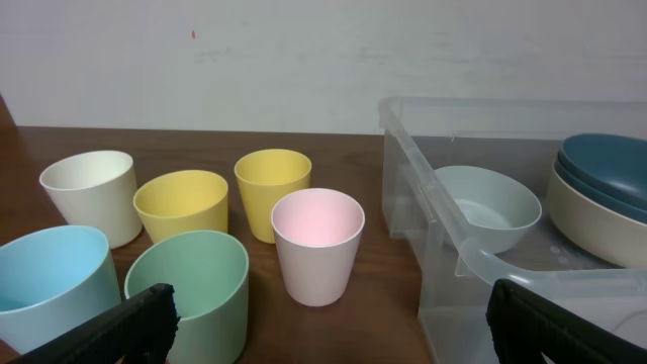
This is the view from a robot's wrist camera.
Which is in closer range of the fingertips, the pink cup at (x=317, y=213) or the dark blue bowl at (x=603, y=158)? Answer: the pink cup
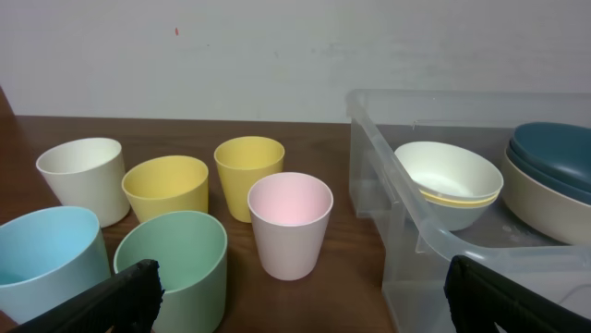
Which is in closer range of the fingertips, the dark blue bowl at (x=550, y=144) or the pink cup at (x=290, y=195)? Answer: the pink cup
